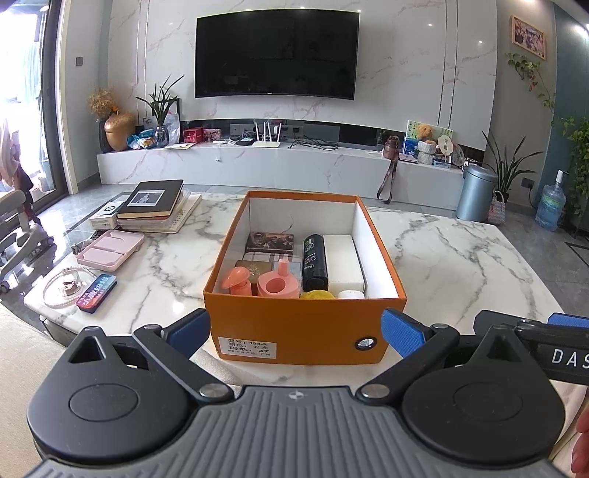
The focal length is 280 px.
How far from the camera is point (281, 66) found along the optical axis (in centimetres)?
162.3

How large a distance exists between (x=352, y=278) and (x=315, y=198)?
170 mm

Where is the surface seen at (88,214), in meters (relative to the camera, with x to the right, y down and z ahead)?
(-1.472, -0.244, 1.529)

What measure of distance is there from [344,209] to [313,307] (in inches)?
11.27

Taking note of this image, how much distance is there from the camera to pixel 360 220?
1.509ft

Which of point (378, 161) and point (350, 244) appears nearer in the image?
point (350, 244)

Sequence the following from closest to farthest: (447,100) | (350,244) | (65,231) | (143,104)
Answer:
(350,244) → (65,231) → (447,100) → (143,104)

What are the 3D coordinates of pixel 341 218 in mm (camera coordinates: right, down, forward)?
(86, -58, 517)

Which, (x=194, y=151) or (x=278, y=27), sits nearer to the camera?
(x=278, y=27)

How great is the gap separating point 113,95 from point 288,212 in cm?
242.9

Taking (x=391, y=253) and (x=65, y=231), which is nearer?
(x=391, y=253)

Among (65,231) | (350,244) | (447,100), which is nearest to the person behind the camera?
(350,244)

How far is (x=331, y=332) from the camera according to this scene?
0.283m

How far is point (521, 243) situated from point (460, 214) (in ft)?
1.735

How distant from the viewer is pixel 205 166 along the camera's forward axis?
1.918m

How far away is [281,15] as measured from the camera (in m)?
1.404

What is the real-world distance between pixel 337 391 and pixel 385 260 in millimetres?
286

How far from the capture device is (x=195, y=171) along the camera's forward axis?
195.0 cm

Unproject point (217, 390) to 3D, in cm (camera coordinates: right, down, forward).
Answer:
(-2.0, 3.6, 6.1)

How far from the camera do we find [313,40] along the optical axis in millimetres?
1493

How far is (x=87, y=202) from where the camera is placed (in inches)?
67.55

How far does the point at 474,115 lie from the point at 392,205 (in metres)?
1.060

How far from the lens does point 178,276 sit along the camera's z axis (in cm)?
44.7
